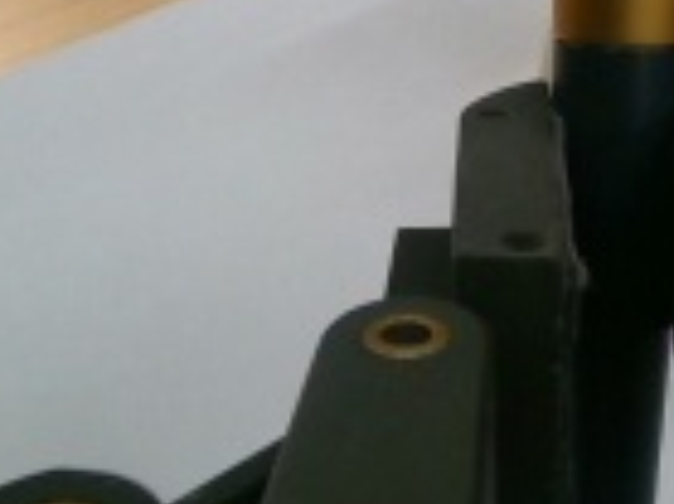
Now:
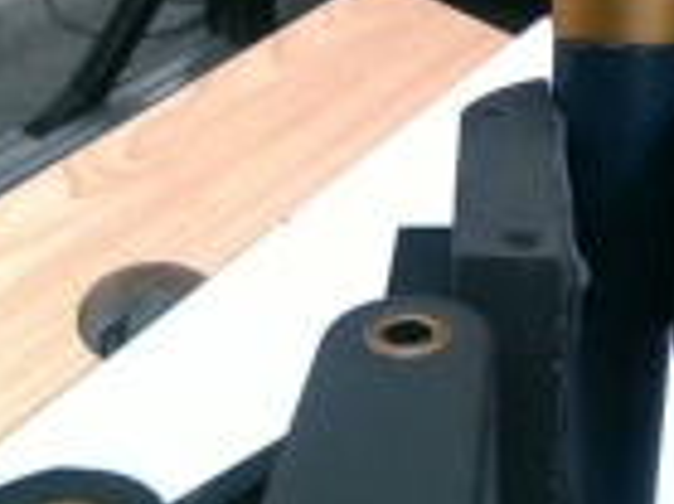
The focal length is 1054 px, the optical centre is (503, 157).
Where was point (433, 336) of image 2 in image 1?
on the gripper
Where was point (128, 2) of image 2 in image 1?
out of view
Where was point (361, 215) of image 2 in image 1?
out of view
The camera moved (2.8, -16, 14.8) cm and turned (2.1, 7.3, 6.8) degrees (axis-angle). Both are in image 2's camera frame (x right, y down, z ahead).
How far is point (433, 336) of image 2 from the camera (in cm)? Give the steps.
In image 1: it moves with the camera, so can't triangulate
Depth by eye ≈ 7.3 cm
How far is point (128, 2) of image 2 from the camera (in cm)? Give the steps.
In image 1: out of view, so can't triangulate
Depth by eye ≈ 139.1 cm
